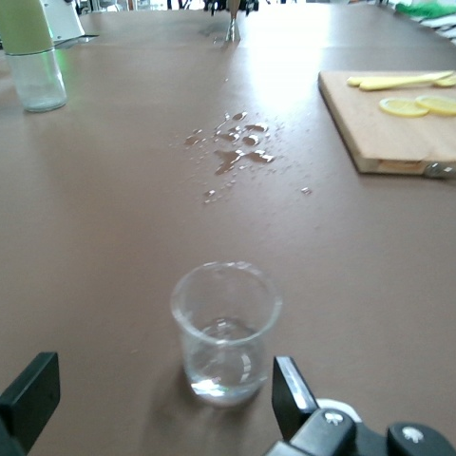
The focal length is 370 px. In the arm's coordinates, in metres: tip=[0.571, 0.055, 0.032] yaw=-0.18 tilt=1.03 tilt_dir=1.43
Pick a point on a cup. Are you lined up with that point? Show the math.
Cup: pixel (225, 303)
Going straight down, the gripper lands at: (177, 407)
Gap right in the image ≈ 0.029 m
Gap up in the image ≈ 0.068 m
Image right, in the arm's axes = (cos(yaw), sin(yaw)) = (cos(-0.18), sin(-0.18)) = (0.984, -0.179)
Image up, in the arm's axes = (-sin(yaw), cos(yaw)) = (0.179, 0.984)
Move = gap right · image right + gap up · image up = 0.029 · (0.984, -0.179) + 0.068 · (0.179, 0.984) = (0.041, 0.062) m
Target = tip + move = (0.571, 0.055) + (0.041, 0.062) = (0.612, 0.117) m
Distance to move = √(0.041² + 0.062²) = 0.074 m
Lined up (within 0.02 m)? 0.074 ≥ 0.02, so no
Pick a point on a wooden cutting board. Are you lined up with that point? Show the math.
Wooden cutting board: pixel (386, 142)
Going straight down, the gripper lands at: (177, 407)
Gap right in the image ≈ 0.215 m
Gap up in the image ≈ 0.265 m
Image right, in the arm's axes = (cos(yaw), sin(yaw)) = (cos(-0.18), sin(-0.18)) = (0.984, -0.179)
Image up, in the arm's axes = (-sin(yaw), cos(yaw)) = (0.179, 0.984)
Move = gap right · image right + gap up · image up = 0.215 · (0.984, -0.179) + 0.265 · (0.179, 0.984) = (0.259, 0.222) m
Target = tip + move = (0.571, 0.055) + (0.259, 0.222) = (0.830, 0.277) m
Distance to move = √(0.259² + 0.222²) = 0.341 m
Lined up (within 0.02 m)? 0.341 ≥ 0.02, so no
